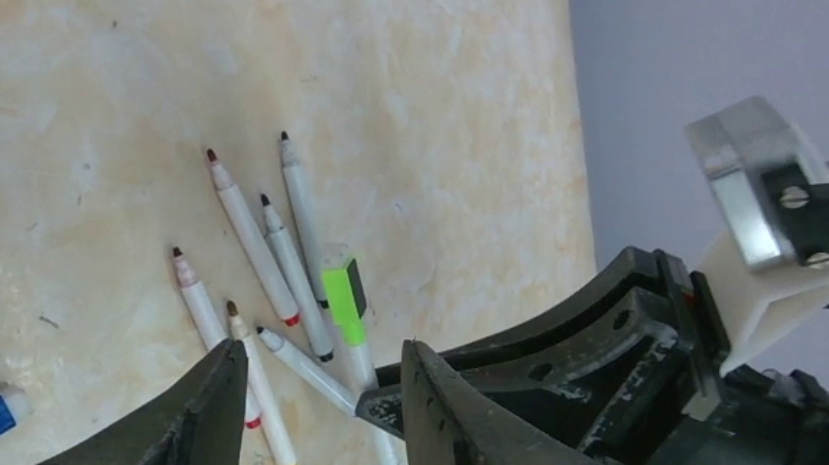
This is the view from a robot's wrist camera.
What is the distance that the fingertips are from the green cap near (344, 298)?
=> It's 3.6 inches.
